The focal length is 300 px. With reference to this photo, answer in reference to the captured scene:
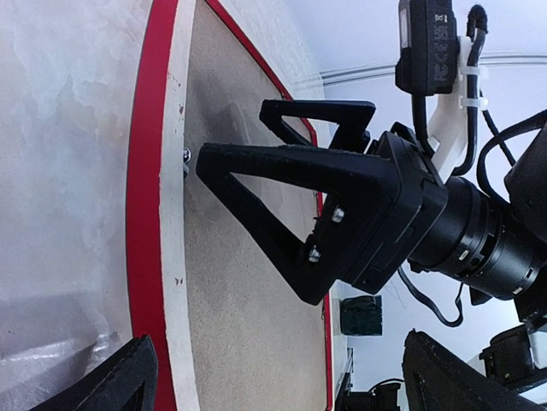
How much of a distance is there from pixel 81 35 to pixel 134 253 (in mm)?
95

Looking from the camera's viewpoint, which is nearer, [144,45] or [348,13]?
[144,45]

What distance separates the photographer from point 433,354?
74 mm

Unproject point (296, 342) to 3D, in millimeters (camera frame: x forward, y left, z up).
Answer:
(273, -21, -131)

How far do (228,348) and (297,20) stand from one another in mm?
593

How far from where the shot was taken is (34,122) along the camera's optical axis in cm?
7.7

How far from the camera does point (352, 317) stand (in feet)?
1.89

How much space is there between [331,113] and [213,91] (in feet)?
0.26

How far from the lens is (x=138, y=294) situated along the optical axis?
111 mm

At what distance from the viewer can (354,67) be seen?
731mm

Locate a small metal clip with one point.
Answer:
(185, 158)

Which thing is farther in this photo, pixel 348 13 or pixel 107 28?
pixel 348 13

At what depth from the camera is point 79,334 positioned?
8.5 cm

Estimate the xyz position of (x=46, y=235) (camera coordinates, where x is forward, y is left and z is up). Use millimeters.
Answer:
(80, 75, -10)

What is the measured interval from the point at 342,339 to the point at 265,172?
58.3cm

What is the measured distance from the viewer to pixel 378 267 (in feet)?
0.43

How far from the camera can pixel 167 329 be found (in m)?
0.11

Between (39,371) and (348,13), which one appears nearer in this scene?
(39,371)
